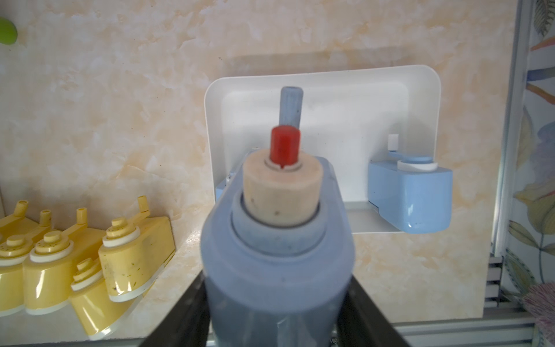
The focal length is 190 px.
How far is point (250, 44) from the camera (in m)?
0.253
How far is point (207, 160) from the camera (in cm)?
27.8
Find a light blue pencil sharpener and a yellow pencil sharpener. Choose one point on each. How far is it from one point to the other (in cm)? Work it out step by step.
Light blue pencil sharpener: pixel (409, 186), depth: about 20.0 cm
Yellow pencil sharpener: pixel (137, 249), depth: about 22.3 cm
Gap across the image: about 30.4 cm
Depth gap = 22.3 - 20.0 = 2.3 cm
Total distance = sqrt(gap across the image^2 + depth gap^2) = sqrt(30.4^2 + 2.3^2) = 30.5 cm
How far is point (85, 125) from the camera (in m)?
0.272
